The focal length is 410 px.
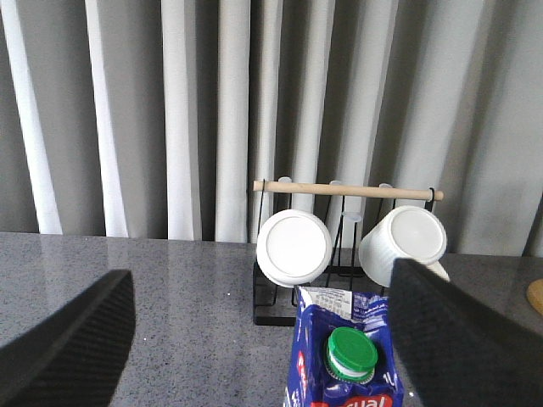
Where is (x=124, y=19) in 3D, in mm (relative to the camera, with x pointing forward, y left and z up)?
(601, 212, 236)

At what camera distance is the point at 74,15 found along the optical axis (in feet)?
2.044

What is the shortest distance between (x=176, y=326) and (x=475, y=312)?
507mm

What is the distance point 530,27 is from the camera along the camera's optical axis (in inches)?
23.83

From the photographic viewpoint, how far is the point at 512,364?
64 millimetres

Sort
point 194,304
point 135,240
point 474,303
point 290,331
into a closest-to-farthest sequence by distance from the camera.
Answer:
point 474,303 → point 290,331 → point 194,304 → point 135,240

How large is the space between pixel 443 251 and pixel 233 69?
371 millimetres

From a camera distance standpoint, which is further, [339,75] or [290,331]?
[339,75]

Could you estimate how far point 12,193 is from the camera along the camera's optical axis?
0.742m

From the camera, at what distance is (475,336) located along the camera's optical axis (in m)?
0.073

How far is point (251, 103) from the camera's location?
63.4 cm

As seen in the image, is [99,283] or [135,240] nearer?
[99,283]

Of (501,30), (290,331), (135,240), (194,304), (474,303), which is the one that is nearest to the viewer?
(474,303)

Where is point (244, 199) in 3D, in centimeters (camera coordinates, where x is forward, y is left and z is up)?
(69.6, 4.6, -2.5)

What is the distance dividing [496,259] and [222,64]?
0.571 metres

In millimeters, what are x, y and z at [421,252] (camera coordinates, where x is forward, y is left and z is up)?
(477, -170, -77)

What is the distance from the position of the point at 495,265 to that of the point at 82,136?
0.727m

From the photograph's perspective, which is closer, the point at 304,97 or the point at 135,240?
the point at 304,97

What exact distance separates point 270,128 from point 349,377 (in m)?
0.438

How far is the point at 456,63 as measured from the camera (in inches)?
23.46

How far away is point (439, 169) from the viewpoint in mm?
663

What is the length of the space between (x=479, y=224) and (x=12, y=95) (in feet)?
2.648

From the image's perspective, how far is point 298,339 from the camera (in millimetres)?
292
